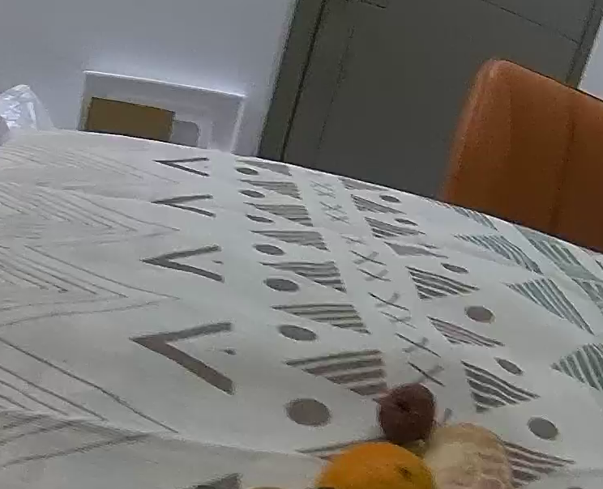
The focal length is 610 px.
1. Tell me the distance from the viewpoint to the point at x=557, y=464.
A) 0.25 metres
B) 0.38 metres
A)
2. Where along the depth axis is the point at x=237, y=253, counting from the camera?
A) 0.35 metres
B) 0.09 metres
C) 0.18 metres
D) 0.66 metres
A)
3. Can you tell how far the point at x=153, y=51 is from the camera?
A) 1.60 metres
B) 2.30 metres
A)
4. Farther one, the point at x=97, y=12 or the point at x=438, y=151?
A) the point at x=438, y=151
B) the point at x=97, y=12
A)
